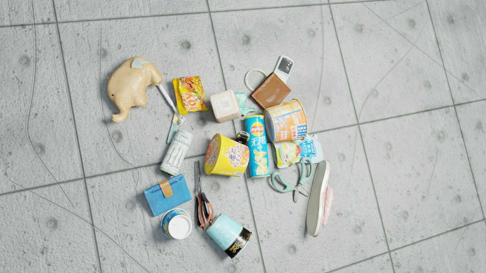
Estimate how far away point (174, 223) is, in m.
1.02
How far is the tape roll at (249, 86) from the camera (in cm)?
125.8
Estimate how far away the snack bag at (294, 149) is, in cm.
125.6
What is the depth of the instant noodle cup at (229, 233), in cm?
111.4
